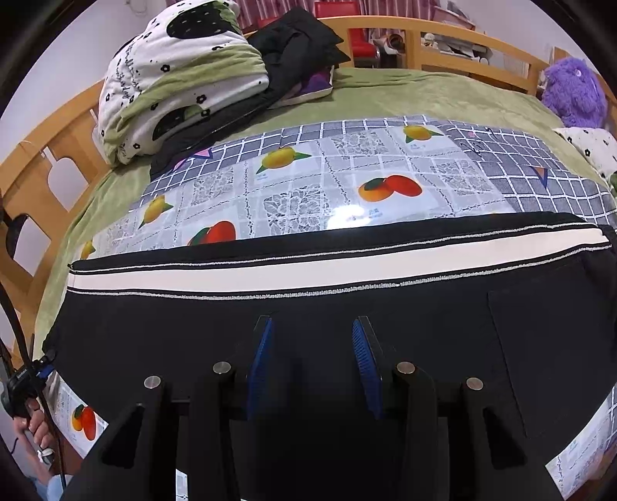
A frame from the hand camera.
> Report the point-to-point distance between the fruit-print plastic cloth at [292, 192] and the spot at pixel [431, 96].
554 millimeters
